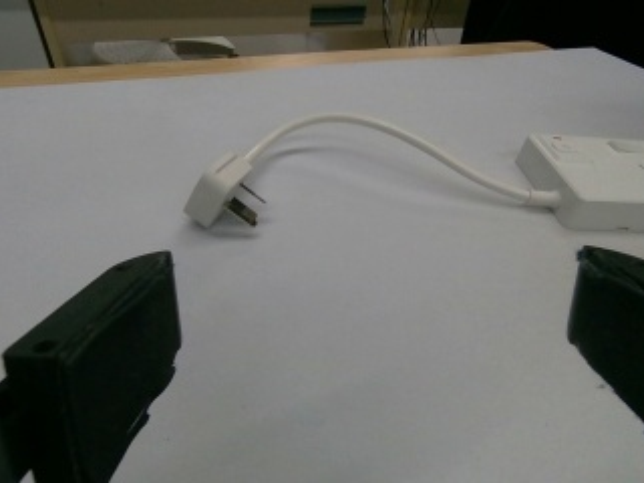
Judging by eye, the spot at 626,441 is 7 inches from the camera.
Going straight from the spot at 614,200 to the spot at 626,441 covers 6 inches.
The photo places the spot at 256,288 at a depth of 9 inches.
